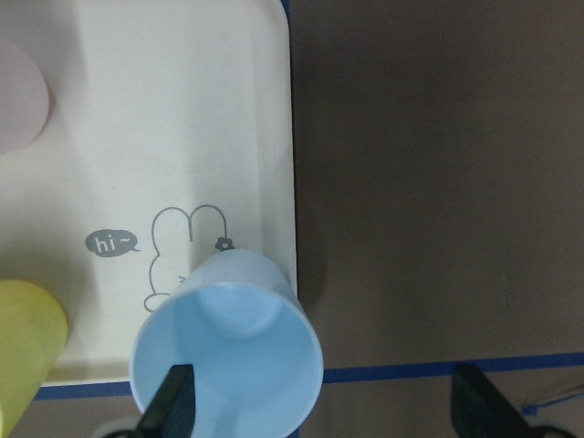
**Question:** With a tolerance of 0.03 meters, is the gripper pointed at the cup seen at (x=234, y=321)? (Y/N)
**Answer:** N

